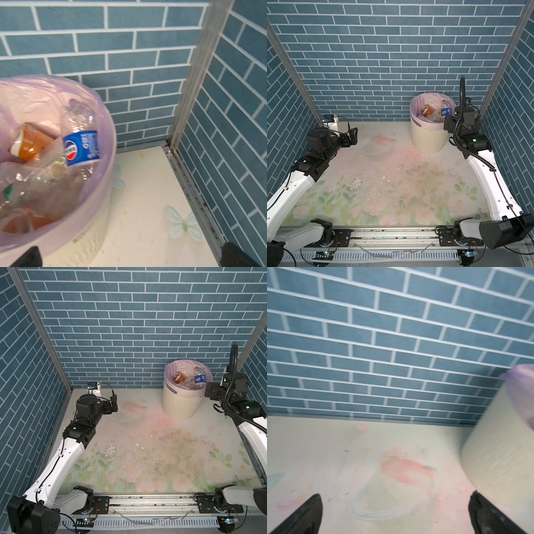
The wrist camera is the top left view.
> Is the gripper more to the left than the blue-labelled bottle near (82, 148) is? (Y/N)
N
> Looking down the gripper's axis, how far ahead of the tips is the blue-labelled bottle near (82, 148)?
~17.7 centimeters
